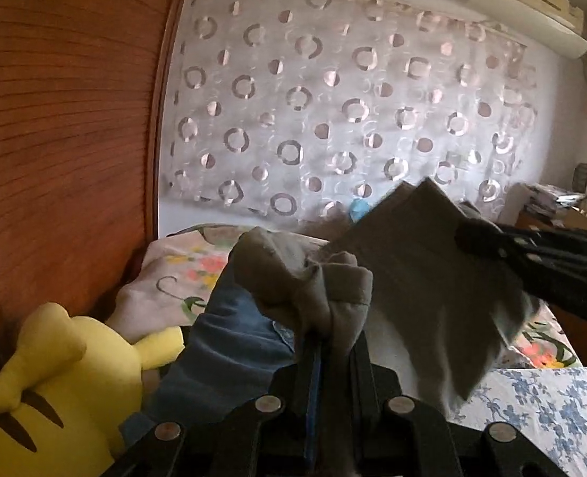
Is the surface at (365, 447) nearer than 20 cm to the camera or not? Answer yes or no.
Yes
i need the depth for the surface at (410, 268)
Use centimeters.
Approx. 17.1 cm
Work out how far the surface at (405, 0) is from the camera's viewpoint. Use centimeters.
Approx. 142.5 cm
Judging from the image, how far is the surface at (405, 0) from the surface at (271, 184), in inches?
Approx. 52.8 in
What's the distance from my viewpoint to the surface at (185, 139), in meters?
Approx. 1.808 m
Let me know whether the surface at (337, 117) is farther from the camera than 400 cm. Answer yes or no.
No
